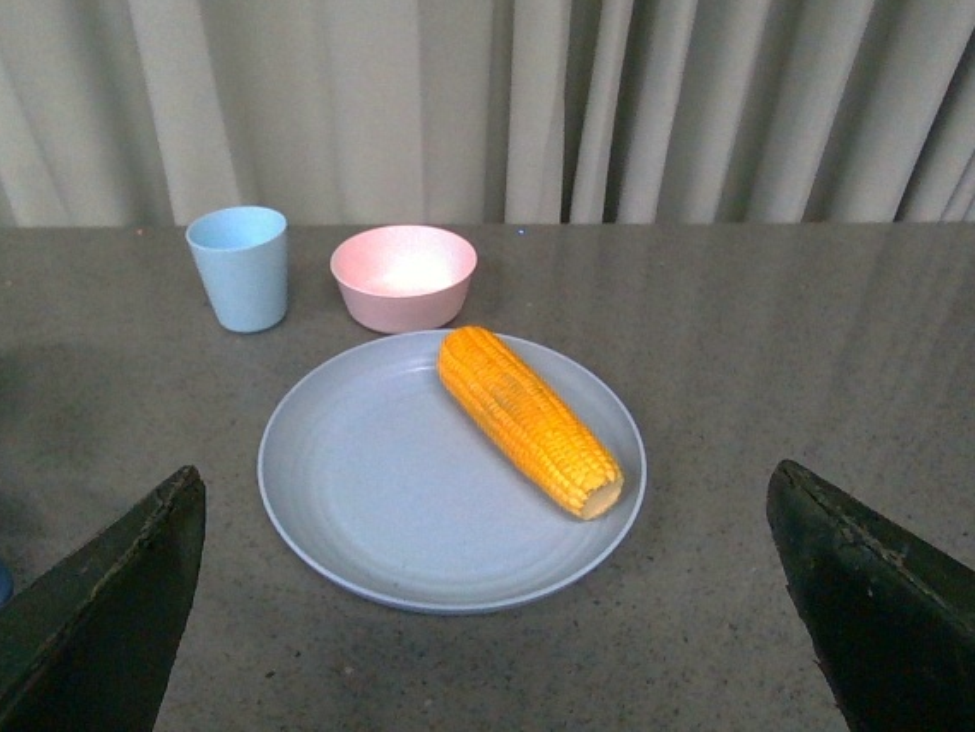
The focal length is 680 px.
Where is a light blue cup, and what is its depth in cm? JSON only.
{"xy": [224, 231], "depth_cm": 56.6}
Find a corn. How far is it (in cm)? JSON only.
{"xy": [514, 406], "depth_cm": 40.5}
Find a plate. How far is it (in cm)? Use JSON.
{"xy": [387, 491], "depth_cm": 40.6}
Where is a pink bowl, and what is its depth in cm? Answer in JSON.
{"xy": [402, 274], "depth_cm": 61.9}
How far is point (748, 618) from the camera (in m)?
0.340
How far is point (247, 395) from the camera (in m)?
0.494
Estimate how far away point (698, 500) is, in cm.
40.5
